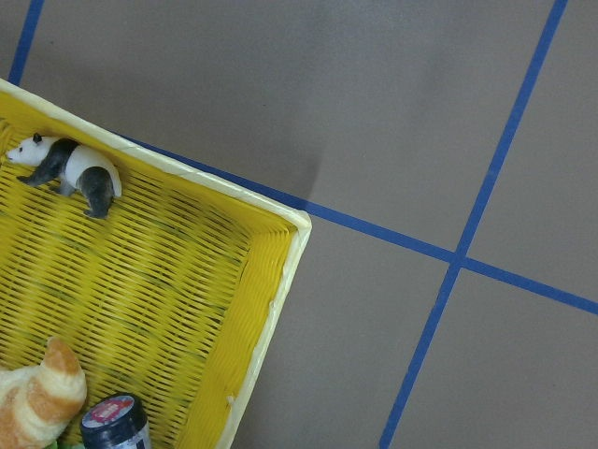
the surface at (156, 224) camera distance ... 14.2 inches
distance camera to the surface at (266, 328) ... 12.1 inches
depth of the surface at (29, 425) ... 12.9 inches
the surface at (99, 40) distance from viewpoint ... 13.8 inches
the surface at (306, 275) camera depth ... 14.8 inches
the surface at (324, 325) to the surface at (37, 101) depth separation ... 3.6 inches
the surface at (324, 325)–the surface at (29, 425) distance ... 9.6 inches
